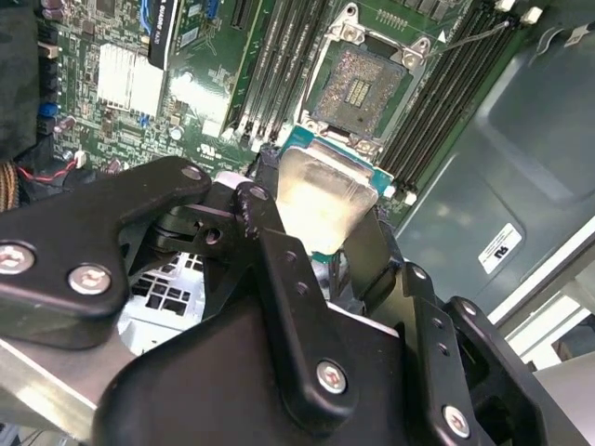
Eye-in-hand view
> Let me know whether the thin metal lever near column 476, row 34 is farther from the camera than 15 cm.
yep
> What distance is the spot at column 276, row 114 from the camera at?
28.4 cm
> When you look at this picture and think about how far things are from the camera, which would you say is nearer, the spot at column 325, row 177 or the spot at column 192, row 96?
the spot at column 325, row 177
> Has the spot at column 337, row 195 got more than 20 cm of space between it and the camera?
nope
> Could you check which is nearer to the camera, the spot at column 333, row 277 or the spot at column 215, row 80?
the spot at column 215, row 80
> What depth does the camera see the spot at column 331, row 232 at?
15.6 cm
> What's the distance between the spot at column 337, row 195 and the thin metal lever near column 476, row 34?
18.8 cm
